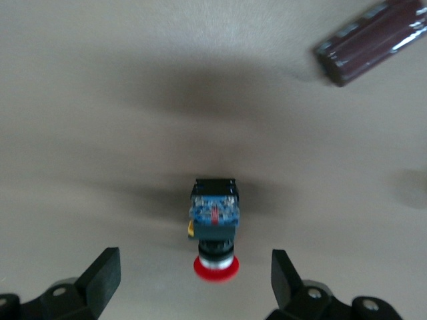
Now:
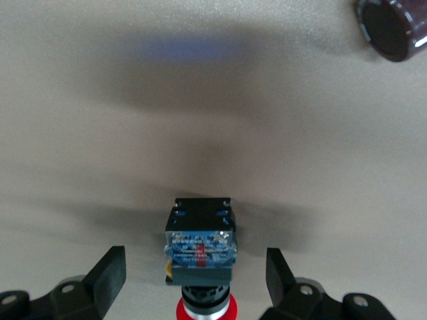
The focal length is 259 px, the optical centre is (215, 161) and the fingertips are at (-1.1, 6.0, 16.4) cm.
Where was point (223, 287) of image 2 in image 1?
[229, 241]
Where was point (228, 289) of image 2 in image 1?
[232, 245]
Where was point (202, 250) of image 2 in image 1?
[216, 211]
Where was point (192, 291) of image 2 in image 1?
[207, 245]
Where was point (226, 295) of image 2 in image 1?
[231, 250]
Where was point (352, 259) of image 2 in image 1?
[324, 227]
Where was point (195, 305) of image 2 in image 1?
[208, 255]
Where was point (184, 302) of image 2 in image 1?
[200, 254]
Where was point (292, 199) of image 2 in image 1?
[278, 180]
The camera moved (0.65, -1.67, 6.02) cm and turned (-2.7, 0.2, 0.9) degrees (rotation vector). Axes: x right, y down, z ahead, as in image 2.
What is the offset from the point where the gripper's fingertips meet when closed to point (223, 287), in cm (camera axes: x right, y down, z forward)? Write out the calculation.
In image 1: (229, 241)
Lens distortion: small
With the camera's turn undone = (229, 241) rotated by (2.7, -0.2, -0.9) degrees = (229, 228)
Disparity in y = 228 - 287 = -59 px
Pixels from centre = 228 - 161 = 67 px
Depth = (focal length * move down - pixels from centre * move ahead) / disparity = (259 * (-1.67) - 67 * 6.02) / (-59) = (-432.53 - 403.34) / (-59) = -835.87 / (-59) = 14.2 cm
Right of the camera = (x - centre x) * depth / focal length = (223 - 215) * 14.2 / 259 = 0.4 cm
Down from the camera = (y - centre y) * depth / focal length = (287 - 161) * 14.2 / 259 = 6.9 cm
From the fingertips = (right, down, depth) - fingertips = (0.4, 6.9, 14.2) - (-1.1, 6.0, 16.4) = (1.5, 0.9, -2.2) cm
Would the fingertips close on that exact spot? yes
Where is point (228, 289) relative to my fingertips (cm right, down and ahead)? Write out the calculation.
In image 1: (232, 245)
Lens distortion: small
With the camera's turn undone = (232, 245) rotated by (2.7, -0.2, -0.9) degrees = (232, 231)
Disparity in y = 231 - 289 = -58 px
Pixels from centre = 231 - 161 = 70 px
Depth = (focal length * move down - pixels from centre * move ahead) / disparity = (259 * (-1.67) - 70 * 6.02) / (-58) = (-432.53 - 421.4) / (-58) = -853.93 / (-58) = 14.7 cm
Right of the camera = (x - centre x) * depth / focal length = (228 - 215) * 14.7 / 259 = 0.7 cm
Down from the camera = (y - centre y) * depth / focal length = (289 - 161) * 14.7 / 259 = 7.3 cm
From the fingertips = (right, down, depth) - fingertips = (0.7, 7.3, 14.7) - (-1.1, 6.0, 16.4) = (1.8, 1.3, -1.7) cm
Would the fingertips close on that exact spot? maybe
